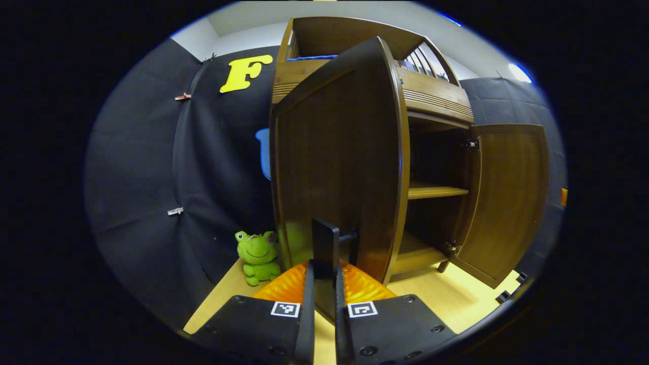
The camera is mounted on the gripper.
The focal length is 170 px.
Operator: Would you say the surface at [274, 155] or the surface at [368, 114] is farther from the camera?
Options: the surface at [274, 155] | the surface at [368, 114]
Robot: the surface at [274, 155]
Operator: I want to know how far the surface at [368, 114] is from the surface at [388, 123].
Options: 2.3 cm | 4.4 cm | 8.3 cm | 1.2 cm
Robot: 2.3 cm
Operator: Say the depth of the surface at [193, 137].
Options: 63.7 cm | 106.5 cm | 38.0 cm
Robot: 63.7 cm
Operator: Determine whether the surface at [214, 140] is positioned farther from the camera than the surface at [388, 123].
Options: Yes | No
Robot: Yes
